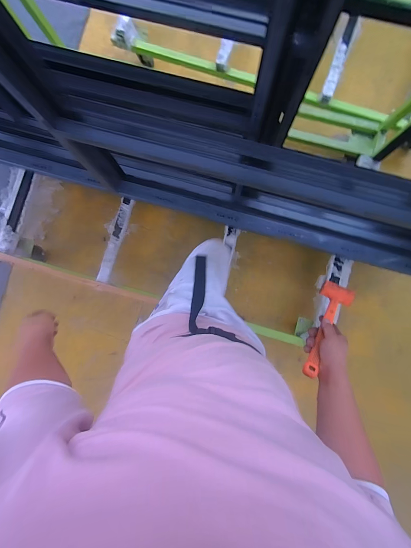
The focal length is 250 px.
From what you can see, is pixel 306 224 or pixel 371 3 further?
pixel 306 224

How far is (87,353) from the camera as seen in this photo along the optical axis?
1566 mm

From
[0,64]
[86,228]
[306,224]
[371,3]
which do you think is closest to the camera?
[0,64]

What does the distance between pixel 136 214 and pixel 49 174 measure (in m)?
0.484

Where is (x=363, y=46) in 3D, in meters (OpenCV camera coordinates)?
(0.919, -1.325, 1.433)

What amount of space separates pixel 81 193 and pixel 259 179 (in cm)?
107.9

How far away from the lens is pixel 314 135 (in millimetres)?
1405

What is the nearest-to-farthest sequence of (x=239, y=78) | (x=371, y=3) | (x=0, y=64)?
(x=0, y=64) < (x=371, y=3) < (x=239, y=78)

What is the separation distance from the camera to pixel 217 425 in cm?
24.4

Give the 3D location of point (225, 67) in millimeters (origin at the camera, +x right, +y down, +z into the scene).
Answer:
(102, -1067, 1273)

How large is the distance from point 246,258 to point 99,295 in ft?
3.016

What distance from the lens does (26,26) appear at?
1148mm

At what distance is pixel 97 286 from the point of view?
1.263m

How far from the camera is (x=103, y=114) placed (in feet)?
2.849

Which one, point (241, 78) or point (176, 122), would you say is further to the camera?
point (241, 78)

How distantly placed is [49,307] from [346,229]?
175.9 cm

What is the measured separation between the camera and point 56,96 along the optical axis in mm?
744

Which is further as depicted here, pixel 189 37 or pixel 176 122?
pixel 189 37

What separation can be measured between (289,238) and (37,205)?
1483mm

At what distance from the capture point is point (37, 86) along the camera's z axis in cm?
67.9

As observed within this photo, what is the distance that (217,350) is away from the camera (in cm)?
40.5

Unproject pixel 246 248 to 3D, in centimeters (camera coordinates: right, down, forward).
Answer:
(24.4, -15.1, 146.7)

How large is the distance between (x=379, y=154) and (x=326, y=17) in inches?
35.28
